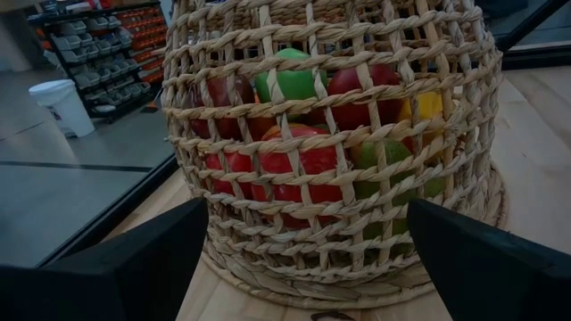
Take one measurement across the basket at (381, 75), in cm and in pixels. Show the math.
Real size ≈ 25.0 cm
Edge pixels: (176, 154), (489, 154)
Apparent size = 489 − 176 = 313 px
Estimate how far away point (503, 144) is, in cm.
37.4
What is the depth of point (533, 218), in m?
0.267
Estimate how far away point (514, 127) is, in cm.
40.4
